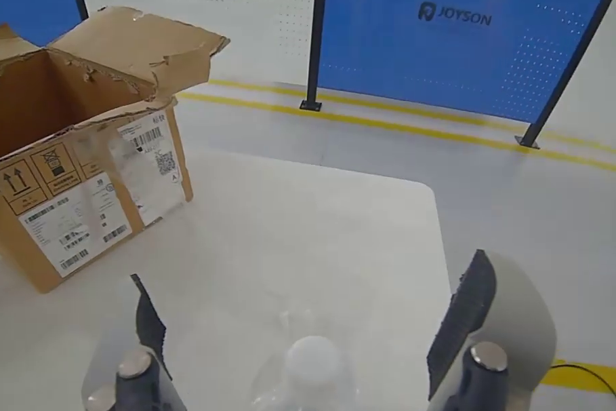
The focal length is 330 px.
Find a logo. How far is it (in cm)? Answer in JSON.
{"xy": [426, 9], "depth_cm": 161.8}
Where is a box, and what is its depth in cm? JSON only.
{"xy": [55, 148], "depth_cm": 29.5}
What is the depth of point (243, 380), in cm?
32.3
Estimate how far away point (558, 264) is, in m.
1.380
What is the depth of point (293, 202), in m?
0.510
